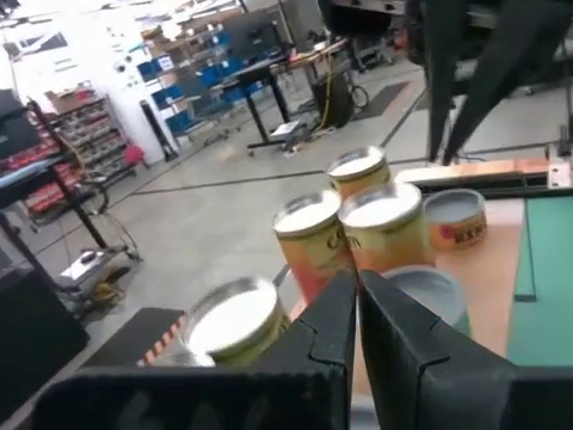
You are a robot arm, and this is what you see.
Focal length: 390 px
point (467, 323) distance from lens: 20.0 centimeters
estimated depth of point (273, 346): 6.3 centimeters
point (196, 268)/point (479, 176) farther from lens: Point (196, 268)
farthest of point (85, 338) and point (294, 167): Point (294, 167)
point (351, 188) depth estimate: 38.7 centimeters
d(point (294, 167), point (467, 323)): 369.1 centimeters
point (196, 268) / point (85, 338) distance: 77.2 centimeters
